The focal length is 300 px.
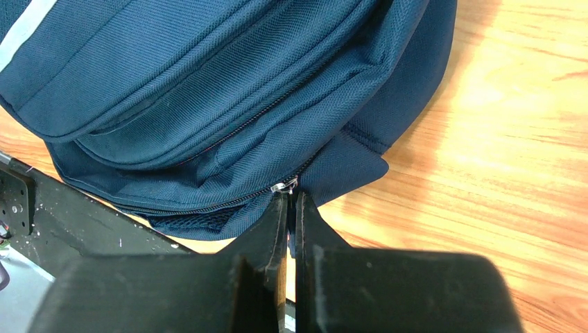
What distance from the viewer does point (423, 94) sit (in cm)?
14.5

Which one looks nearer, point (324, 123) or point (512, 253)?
point (324, 123)

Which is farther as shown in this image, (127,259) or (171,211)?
(171,211)

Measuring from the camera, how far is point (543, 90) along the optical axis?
0.452 ft

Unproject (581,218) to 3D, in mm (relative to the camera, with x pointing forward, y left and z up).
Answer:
(140, -137, -26)

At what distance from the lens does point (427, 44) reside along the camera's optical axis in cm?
12.9

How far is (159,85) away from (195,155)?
39 mm

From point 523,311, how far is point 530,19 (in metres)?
0.146

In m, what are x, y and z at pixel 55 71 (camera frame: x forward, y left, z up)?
(0.151, 0.121, 0.048)

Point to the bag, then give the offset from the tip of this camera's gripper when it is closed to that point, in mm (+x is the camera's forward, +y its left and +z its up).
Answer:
(208, 83), offset (-20, 30, 53)

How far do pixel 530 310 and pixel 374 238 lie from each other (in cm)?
8.6

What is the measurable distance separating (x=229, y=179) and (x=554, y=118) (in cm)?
15.5

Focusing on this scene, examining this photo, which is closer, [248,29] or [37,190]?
[248,29]

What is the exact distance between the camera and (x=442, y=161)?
16.1 cm

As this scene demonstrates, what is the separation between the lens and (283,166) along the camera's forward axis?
128mm

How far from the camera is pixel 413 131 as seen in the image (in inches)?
6.46

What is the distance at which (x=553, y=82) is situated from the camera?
13.6 cm

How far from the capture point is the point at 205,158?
15.1 cm
